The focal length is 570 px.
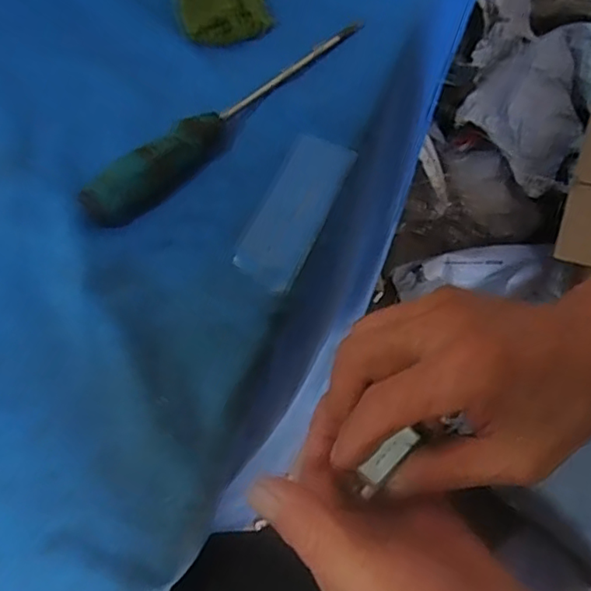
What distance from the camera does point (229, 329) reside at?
1.128ft

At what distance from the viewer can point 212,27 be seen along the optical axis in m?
0.424

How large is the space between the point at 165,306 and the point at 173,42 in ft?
0.700

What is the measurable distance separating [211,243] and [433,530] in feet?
0.695

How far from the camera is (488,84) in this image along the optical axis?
36.47 inches

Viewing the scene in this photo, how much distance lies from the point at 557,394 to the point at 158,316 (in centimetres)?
22.1

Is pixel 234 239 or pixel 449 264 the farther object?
pixel 449 264

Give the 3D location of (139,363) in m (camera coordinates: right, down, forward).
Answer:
(-0.091, 0.040, 0.333)

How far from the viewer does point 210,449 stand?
0.322m

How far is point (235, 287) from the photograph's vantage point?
35.7 cm

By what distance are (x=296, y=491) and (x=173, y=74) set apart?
0.315 m

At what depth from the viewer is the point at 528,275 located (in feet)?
3.207

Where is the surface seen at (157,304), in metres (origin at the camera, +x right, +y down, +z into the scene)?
(-0.084, 0.005, 0.347)

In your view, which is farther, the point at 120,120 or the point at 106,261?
the point at 120,120

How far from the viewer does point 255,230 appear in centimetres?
37.2

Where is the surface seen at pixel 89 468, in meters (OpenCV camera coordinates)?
(-0.115, 0.096, 0.318)

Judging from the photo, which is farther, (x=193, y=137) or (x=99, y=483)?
(x=193, y=137)

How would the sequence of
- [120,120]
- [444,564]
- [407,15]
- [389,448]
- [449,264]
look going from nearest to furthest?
[444,564]
[389,448]
[120,120]
[407,15]
[449,264]

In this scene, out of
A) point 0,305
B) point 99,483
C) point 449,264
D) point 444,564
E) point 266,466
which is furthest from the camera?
point 449,264

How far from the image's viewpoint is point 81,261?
0.357 m

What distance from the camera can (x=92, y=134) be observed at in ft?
1.315

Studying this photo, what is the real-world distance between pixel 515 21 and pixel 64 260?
815mm

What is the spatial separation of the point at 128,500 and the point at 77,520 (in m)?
0.029
